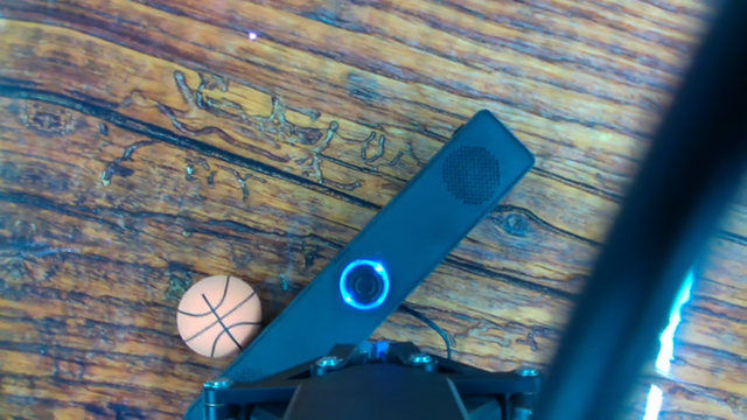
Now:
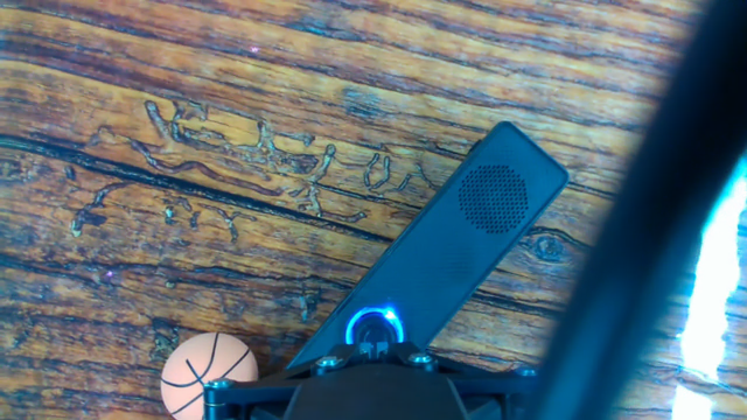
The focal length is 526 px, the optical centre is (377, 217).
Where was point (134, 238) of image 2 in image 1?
[157, 190]
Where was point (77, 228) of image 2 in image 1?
[107, 178]
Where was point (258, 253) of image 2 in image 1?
[265, 211]
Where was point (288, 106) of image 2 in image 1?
[299, 85]
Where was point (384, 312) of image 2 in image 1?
[374, 264]
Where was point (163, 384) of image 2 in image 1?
[180, 314]
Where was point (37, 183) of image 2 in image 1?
[74, 136]
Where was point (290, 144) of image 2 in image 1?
[298, 118]
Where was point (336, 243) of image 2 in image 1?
[334, 207]
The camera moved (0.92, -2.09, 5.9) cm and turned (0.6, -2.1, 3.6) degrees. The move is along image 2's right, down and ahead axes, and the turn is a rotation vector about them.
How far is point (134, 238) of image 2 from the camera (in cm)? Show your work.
In image 1: (157, 190)
Lens distortion: small
Corrected for the turn = (157, 190) rotated by (-0.6, 2.1, -3.6) degrees = (178, 209)
Disparity in x = 178 − 134 = 44 px
Pixels from centre = 178 − 377 = -199 px
Depth = (focal length × move right − pixels from centre × move ahead) ÷ disparity = (526 × 0.92 − (-199) × 5.9) ÷ 44 = (483.92 − (-1174.1)) ÷ 44 = 1658.02 ÷ 44 = 37.7 cm
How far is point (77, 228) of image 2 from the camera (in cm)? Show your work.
In image 1: (107, 178)
Lens distortion: small
Corrected for the turn = (107, 178) rotated by (-0.6, 2.1, -3.6) degrees = (129, 200)
Disparity in x = 129 − 77 = 52 px
Pixels from centre = 129 − 377 = -248 px
Depth = (focal length × move right − pixels from centre × move ahead) ÷ disparity = (526 × 0.92 − (-248) × 5.9) ÷ 52 = (483.92 − (-1463.2)) ÷ 52 = 1947.12 ÷ 52 = 37.4 cm
